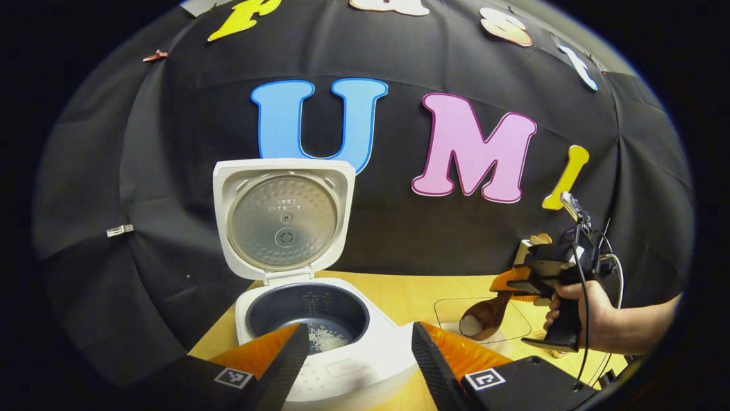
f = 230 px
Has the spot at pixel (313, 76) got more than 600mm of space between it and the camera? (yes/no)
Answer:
no
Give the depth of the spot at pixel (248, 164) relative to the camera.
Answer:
around 288mm
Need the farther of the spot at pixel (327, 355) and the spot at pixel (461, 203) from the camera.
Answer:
the spot at pixel (461, 203)
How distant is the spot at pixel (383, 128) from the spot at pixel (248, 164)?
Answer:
around 327mm
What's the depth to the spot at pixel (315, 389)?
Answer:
around 134mm
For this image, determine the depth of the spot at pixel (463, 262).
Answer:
around 667mm
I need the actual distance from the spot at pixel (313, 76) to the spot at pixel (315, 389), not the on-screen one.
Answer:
around 637mm
